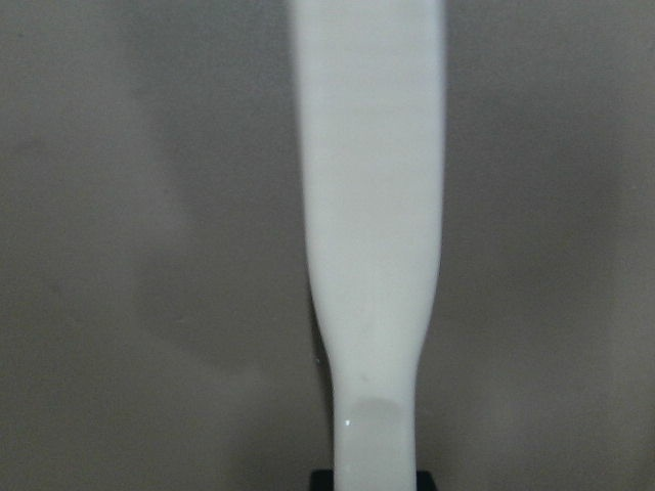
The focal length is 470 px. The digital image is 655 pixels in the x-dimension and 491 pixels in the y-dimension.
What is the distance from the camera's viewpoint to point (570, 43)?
18.0 cm

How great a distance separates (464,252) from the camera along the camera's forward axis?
0.19 meters

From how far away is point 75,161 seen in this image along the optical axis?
0.612 ft

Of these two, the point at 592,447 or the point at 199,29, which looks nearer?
the point at 199,29

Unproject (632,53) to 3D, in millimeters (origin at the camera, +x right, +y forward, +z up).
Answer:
(116, 180, 73)

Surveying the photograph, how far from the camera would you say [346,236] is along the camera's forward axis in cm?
18.2

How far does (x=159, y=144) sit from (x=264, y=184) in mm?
44

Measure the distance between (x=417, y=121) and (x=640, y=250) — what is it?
0.346 ft

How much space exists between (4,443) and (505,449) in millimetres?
218

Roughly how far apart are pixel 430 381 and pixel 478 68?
128 millimetres

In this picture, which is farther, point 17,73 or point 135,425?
point 135,425

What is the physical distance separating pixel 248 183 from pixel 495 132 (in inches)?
3.90

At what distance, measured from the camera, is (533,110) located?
183 millimetres

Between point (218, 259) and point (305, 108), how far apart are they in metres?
0.07

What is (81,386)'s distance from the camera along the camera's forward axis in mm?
201

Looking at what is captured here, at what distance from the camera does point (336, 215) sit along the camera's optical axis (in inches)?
7.20

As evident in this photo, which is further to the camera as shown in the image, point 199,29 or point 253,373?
point 253,373

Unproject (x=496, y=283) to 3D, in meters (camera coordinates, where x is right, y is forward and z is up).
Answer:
(0.069, 0.194, -0.016)

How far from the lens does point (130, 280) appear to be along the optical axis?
19.4cm

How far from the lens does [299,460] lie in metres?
0.21

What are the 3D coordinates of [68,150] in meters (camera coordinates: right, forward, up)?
(-0.103, 0.186, 0.037)
